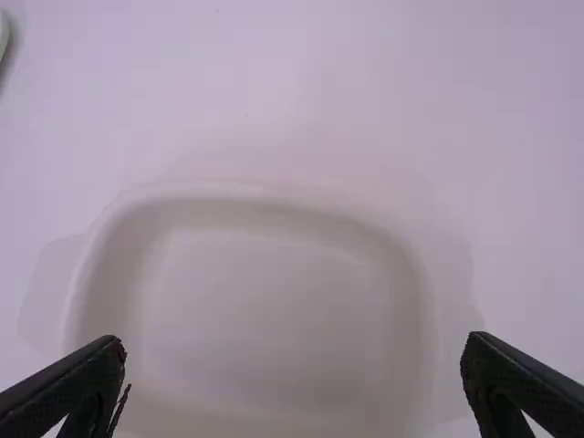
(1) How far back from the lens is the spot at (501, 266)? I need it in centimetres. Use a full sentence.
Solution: Looking through the camera, the spot at (501, 266) is about 22.7 cm away.
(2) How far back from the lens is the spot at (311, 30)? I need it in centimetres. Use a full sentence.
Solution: Looking through the camera, the spot at (311, 30) is about 26.9 cm away.
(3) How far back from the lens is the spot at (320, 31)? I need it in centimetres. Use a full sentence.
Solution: Looking through the camera, the spot at (320, 31) is about 26.9 cm away.
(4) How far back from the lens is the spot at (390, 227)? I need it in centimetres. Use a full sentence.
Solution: Looking through the camera, the spot at (390, 227) is about 19.7 cm away.
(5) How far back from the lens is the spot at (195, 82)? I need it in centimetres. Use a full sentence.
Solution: Looking through the camera, the spot at (195, 82) is about 25.9 cm away.
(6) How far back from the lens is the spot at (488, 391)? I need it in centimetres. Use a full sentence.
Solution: Looking through the camera, the spot at (488, 391) is about 8.3 cm away.
